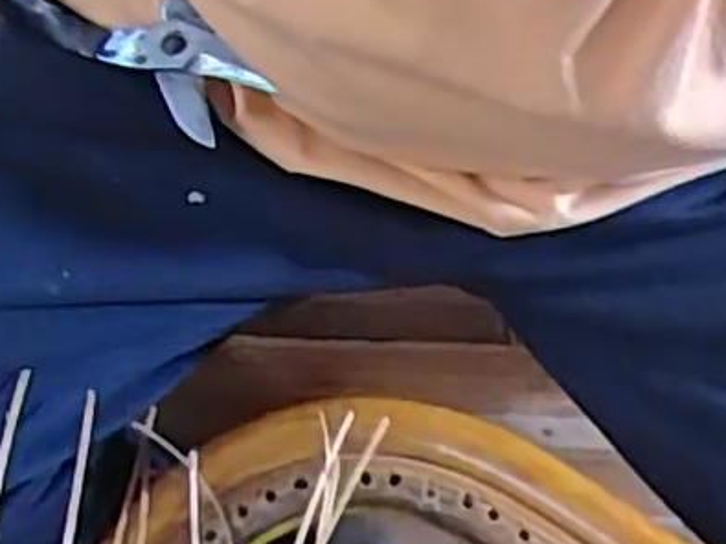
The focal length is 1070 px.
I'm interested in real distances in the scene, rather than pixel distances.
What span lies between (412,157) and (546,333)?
0.103m

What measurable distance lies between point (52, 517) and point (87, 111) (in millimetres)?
157

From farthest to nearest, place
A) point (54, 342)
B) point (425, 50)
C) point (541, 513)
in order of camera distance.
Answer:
point (541, 513)
point (54, 342)
point (425, 50)

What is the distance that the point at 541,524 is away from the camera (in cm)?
42.3

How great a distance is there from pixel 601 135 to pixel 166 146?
0.532 feet

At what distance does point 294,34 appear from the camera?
350 millimetres

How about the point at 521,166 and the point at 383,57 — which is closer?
the point at 383,57

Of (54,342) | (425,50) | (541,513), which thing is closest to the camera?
(425,50)

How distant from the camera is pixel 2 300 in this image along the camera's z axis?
1.220ft

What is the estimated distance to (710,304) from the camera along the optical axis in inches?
17.12

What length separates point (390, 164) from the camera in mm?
408

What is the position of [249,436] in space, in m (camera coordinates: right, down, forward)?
(-0.047, 0.067, 0.443)

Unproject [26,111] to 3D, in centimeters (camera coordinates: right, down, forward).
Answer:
(-12.6, -6.0, 39.6)

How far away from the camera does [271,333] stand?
546 mm

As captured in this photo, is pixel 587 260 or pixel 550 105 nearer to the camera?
pixel 550 105

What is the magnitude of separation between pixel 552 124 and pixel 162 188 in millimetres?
147

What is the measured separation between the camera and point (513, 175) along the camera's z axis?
40.6 cm

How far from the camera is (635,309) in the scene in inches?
17.28

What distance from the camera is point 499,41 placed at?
0.327 m

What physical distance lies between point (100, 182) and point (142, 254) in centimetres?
3.1

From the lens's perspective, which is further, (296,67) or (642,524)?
(642,524)

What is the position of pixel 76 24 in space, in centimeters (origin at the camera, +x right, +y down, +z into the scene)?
(-11.3, -9.7, 41.3)

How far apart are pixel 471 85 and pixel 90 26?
0.164m
